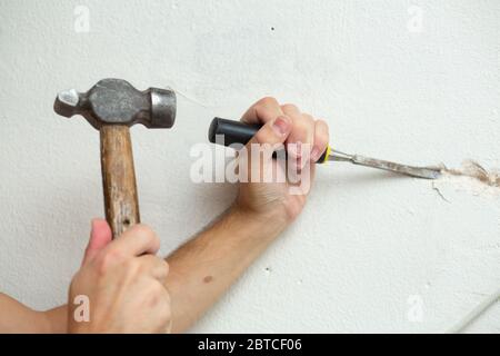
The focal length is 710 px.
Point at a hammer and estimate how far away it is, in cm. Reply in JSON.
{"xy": [116, 137], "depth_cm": 69.8}
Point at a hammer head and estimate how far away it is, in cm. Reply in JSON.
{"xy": [119, 105], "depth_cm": 70.2}
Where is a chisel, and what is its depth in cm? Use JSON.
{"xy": [329, 154], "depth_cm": 80.5}
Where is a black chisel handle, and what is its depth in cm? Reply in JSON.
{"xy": [241, 134], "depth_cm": 77.4}
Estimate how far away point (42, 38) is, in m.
0.874
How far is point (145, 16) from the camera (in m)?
0.874
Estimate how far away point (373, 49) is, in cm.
85.9
